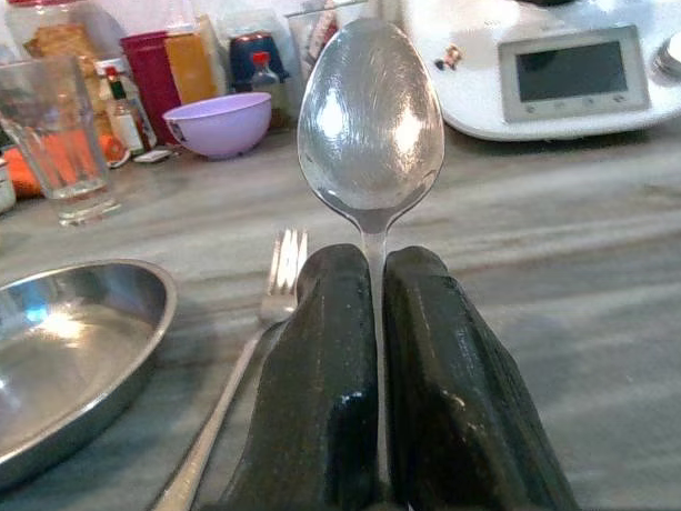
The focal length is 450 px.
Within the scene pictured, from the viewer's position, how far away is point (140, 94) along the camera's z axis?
2.165ft

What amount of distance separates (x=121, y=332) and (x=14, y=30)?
660mm

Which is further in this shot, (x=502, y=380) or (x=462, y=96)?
(x=462, y=96)

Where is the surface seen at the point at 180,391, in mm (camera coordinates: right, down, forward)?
(-74, 63, 209)

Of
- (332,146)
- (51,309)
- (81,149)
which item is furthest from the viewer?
(81,149)

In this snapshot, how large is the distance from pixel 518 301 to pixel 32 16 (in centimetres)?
74.9

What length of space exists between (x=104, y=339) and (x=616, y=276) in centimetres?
27.1

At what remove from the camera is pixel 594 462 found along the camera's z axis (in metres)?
0.149

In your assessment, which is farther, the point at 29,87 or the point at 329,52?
the point at 29,87

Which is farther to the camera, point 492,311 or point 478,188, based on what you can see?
point 478,188

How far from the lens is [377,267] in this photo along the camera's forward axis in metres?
0.114

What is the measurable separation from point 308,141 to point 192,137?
18.65 inches

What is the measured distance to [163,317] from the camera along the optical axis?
212 mm

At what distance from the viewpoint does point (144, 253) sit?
354 millimetres

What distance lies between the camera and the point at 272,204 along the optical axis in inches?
15.90

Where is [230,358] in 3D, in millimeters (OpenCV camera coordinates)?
(-55, 51, 225)

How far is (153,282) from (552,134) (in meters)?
0.352

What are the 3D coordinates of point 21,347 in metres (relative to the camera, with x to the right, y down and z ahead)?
(-0.174, 0.050, 0.245)

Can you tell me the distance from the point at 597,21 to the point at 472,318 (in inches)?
17.94

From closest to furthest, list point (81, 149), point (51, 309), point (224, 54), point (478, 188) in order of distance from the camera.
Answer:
point (51, 309), point (478, 188), point (81, 149), point (224, 54)

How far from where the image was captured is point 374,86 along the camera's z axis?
0.122 m

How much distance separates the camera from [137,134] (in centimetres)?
64.8

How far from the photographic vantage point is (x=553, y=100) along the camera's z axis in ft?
1.313
